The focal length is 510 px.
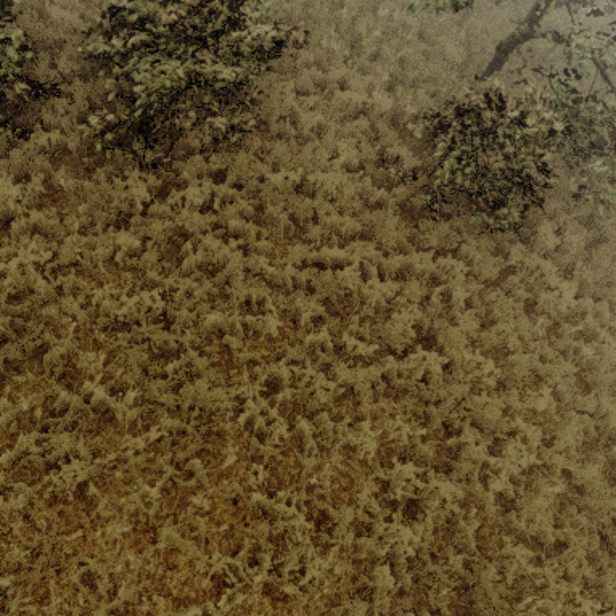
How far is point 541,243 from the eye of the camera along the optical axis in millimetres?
9573

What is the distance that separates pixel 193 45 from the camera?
22.6ft

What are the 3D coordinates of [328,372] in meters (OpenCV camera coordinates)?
(0.33, 0.86, 7.55)

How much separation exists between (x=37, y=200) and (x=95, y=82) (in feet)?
7.13

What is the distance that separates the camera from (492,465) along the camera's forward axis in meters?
7.60

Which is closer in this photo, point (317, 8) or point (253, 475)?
point (253, 475)

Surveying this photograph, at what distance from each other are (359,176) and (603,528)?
6.57 metres

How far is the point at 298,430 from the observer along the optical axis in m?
7.10

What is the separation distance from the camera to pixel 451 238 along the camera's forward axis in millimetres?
8886

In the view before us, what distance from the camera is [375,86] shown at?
10.4m

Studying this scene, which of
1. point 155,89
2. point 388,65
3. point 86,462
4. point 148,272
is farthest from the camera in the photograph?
point 388,65

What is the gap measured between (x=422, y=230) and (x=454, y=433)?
11.1 feet

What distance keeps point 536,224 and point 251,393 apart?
6794mm

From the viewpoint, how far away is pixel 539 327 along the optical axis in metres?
8.62

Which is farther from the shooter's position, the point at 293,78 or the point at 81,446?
the point at 293,78

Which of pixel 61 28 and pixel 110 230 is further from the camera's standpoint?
pixel 61 28

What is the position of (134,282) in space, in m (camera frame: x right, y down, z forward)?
(-2.39, -0.42, 7.53)

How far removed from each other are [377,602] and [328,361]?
289 cm

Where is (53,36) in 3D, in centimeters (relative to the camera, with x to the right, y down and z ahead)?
(-445, -482, 894)

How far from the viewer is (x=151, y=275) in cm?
743

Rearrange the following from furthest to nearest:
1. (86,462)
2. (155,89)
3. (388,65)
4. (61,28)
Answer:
(388,65) → (61,28) → (155,89) → (86,462)

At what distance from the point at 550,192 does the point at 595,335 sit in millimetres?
3149

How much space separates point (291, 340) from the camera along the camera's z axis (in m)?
7.74
